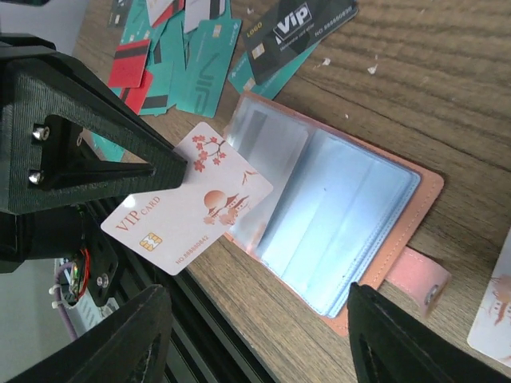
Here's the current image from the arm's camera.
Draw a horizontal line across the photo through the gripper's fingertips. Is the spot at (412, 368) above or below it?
below

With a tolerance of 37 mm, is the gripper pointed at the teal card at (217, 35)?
no

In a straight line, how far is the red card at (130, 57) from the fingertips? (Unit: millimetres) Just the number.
364

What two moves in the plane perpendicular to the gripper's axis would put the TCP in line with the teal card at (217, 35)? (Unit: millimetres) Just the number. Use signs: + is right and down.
(-37, -81)

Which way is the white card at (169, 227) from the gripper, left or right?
left

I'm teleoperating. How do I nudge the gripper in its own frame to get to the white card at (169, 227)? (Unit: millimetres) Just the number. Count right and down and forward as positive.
(-50, 21, 78)

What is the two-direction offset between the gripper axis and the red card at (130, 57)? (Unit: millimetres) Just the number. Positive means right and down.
(-152, -60)

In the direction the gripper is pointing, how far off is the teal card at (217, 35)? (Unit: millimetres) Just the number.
236

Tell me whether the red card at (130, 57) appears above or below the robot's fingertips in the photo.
above

